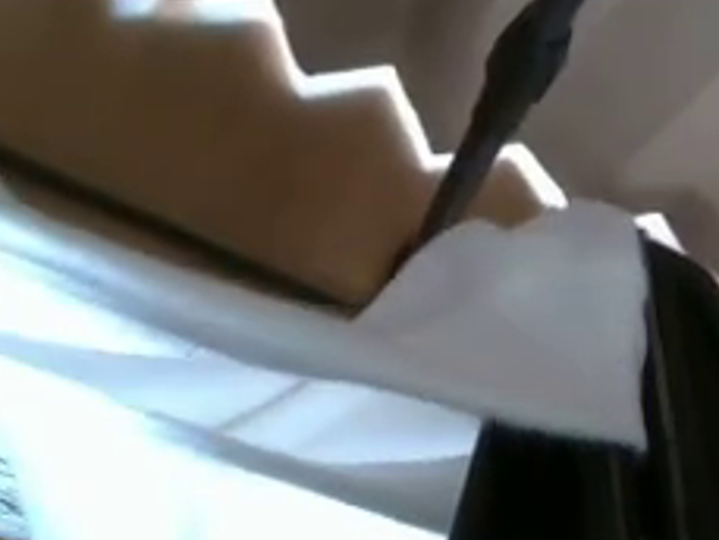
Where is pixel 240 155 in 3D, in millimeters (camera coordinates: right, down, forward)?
(-142, -143, 1331)

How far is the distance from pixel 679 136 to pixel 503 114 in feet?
2.271

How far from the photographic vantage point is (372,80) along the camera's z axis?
1.358 metres

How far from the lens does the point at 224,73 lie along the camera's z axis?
1361 mm

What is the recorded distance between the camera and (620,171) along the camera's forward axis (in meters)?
1.276

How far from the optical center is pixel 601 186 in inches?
51.97

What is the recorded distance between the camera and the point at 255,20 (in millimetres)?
1344

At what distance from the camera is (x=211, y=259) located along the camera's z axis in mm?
1282

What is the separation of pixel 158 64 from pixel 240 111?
0.379ft

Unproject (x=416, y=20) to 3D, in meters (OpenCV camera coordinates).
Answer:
(0.071, -0.288, 1.191)

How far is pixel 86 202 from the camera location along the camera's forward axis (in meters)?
1.288

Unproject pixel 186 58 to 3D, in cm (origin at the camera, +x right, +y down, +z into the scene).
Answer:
(-21.0, -26.8, 135.9)

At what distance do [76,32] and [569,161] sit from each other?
0.638 metres

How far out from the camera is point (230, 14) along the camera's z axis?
1.374m

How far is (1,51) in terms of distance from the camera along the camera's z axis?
1.329m
